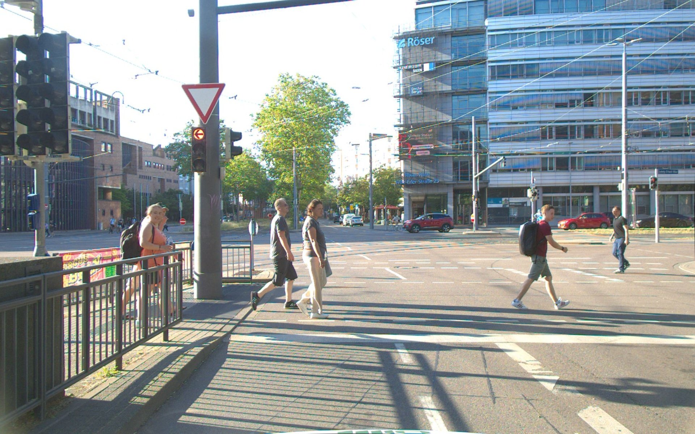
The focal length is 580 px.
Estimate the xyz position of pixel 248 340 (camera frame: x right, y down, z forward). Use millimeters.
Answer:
(-1309, 1519, 7325)

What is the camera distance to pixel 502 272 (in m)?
16.3

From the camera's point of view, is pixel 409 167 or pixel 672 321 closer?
pixel 672 321

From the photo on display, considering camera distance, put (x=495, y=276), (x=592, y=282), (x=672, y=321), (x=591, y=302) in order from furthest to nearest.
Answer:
(x=495, y=276), (x=592, y=282), (x=591, y=302), (x=672, y=321)

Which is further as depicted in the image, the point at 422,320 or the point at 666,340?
the point at 422,320

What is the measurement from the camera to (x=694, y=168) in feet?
205

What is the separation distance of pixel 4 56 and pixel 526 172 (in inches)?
2414

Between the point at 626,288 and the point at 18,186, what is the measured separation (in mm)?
70869

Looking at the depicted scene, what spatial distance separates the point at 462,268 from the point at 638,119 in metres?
54.1

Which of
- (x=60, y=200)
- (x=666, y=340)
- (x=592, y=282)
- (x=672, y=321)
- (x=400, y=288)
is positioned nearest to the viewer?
(x=666, y=340)

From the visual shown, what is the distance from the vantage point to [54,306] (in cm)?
436

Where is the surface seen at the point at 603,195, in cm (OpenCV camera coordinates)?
(2761, -188, 6444)

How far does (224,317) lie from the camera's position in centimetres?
898

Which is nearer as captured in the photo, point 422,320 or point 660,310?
point 422,320

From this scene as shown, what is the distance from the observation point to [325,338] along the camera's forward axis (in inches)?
298

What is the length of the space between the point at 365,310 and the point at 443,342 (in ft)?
9.27

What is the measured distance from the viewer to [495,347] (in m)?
6.98

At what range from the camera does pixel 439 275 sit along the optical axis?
15.5 metres

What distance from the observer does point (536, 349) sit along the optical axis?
6.74 m

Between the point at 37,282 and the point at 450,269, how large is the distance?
1401cm

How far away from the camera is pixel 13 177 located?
2636 inches

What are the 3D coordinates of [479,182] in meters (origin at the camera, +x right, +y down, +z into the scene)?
(14.28, -3.31, 66.07)

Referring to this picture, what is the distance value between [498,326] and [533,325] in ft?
1.68
